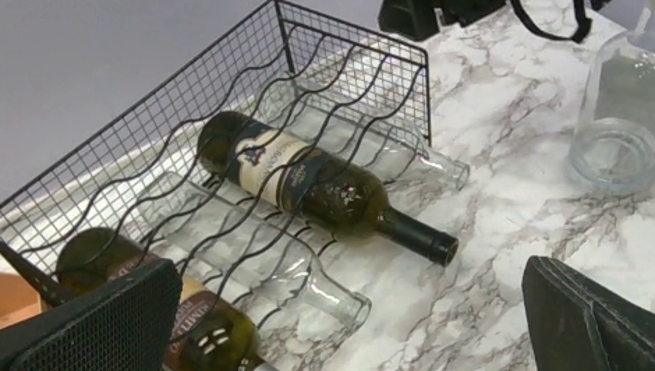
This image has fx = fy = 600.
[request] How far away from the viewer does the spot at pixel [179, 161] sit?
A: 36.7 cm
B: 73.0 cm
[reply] B
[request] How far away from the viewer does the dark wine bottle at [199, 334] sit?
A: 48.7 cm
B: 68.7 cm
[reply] A
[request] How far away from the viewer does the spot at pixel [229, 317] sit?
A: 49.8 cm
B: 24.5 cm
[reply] A
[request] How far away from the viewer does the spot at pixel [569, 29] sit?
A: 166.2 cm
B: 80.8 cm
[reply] B
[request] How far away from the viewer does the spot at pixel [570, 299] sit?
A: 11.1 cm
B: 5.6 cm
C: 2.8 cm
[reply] A
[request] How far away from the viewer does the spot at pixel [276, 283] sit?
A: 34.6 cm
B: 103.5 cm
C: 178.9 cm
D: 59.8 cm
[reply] D
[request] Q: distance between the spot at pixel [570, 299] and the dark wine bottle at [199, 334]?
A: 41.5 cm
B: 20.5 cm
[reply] A
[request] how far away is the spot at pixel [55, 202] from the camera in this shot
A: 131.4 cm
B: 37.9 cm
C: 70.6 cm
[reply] C
